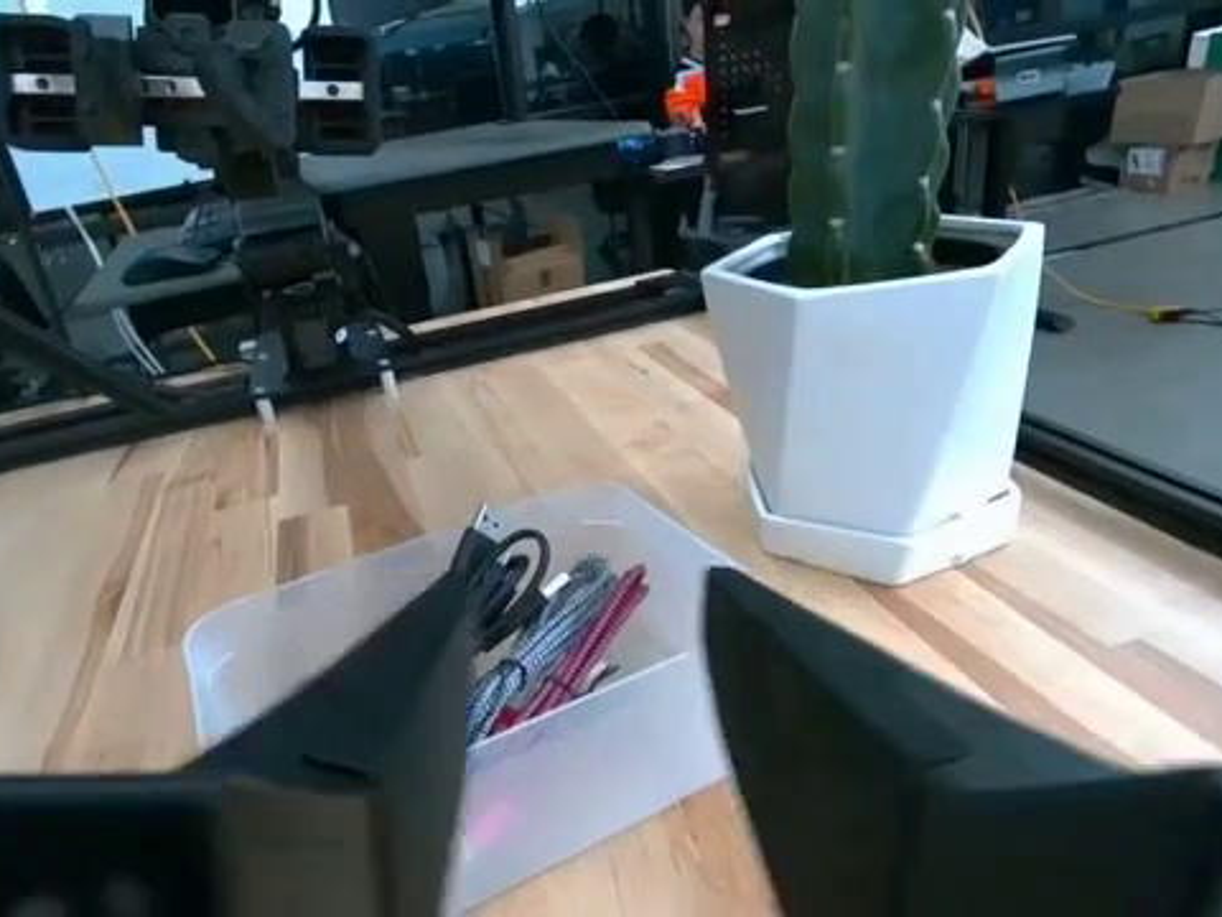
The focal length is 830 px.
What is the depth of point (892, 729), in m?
0.06
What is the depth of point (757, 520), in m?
0.42
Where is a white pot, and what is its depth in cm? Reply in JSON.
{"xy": [877, 368], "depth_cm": 33.9}
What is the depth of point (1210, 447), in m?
2.12
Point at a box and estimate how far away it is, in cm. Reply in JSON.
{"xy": [1182, 105], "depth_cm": 420.4}
